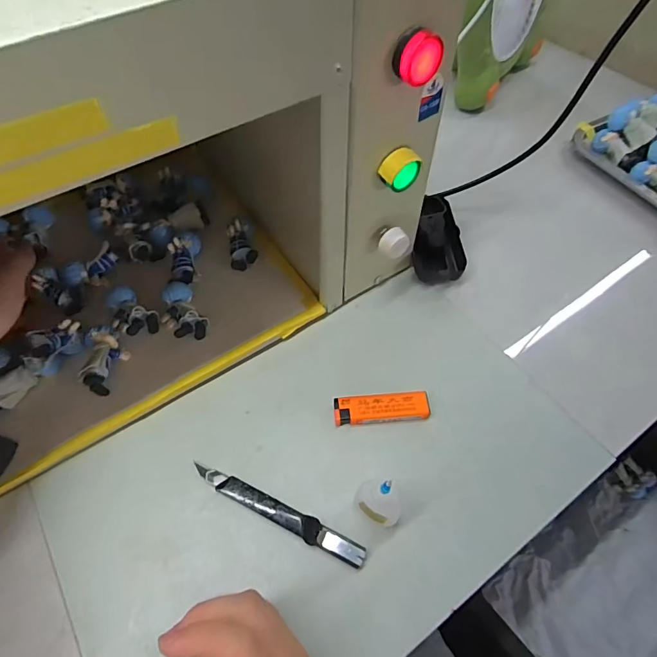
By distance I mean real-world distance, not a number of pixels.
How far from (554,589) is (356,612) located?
1.396 ft

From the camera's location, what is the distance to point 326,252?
35.1cm

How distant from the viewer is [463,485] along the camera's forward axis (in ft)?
1.121

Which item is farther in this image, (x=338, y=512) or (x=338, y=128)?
(x=338, y=512)

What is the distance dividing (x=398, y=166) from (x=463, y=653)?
53.0 centimetres

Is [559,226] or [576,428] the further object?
[559,226]

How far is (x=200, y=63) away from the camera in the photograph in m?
0.206

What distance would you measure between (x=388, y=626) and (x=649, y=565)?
53.6 cm

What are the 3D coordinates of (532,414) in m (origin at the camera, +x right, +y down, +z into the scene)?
(0.177, 0.075, 0.368)

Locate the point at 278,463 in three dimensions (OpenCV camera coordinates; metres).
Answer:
(-0.041, 0.111, 0.347)

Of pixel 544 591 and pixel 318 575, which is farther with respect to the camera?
pixel 544 591

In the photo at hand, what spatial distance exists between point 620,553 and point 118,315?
2.360ft

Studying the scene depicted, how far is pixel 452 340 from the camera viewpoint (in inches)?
15.80

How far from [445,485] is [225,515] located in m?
0.174

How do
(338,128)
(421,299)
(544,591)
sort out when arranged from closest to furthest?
(338,128) < (421,299) < (544,591)

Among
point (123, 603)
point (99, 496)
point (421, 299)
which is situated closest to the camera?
point (123, 603)

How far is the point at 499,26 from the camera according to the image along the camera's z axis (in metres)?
0.536

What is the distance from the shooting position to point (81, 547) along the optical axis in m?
0.313

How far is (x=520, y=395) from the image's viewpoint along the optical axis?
1.236 ft

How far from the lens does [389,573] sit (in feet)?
0.996

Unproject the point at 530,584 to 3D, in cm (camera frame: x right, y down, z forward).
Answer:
(27.3, 34.6, 57.5)

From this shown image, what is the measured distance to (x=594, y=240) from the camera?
48.4cm

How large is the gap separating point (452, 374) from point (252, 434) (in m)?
0.185
